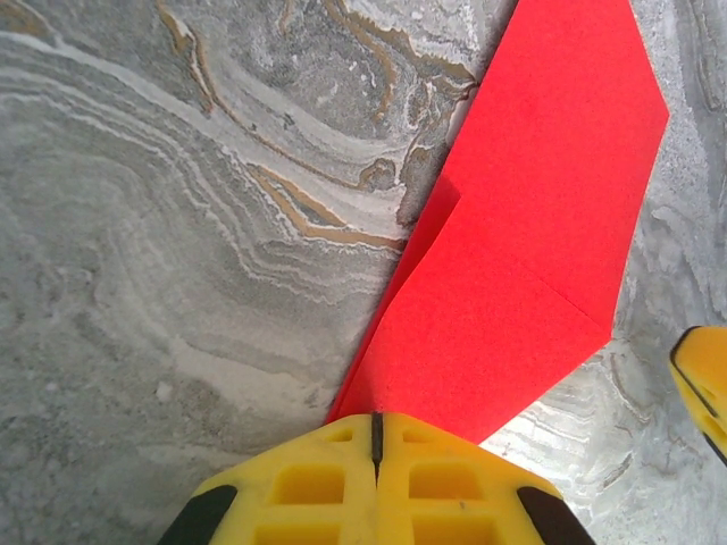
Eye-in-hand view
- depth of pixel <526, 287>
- 12.5 centimetres.
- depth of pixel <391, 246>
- 9.6 centimetres.
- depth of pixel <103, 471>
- 6.6 centimetres.
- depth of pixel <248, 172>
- 7.6 centimetres.
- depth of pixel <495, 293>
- 11.6 centimetres.
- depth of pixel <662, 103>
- 17.4 centimetres.
